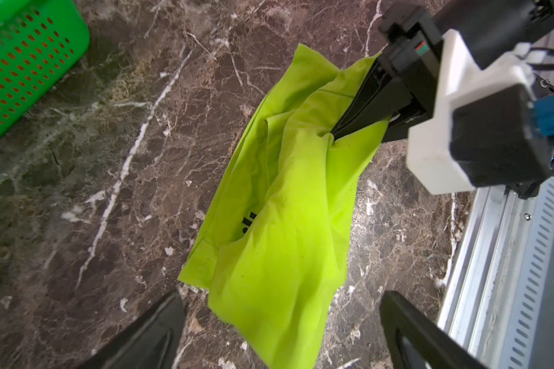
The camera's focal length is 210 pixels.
Could you estimate how far the lime cloth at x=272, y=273 is from the fingertips of the gripper (cm)?
around 2.8 centimetres

How much should the claw move across and up or down to aim at the basket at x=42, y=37 (cm)?
left by 22.1 centimetres and up by 11.5 centimetres

how much further does the gripper need to advance to be level with the basket
Report lengths in cm.
around 16.3 centimetres

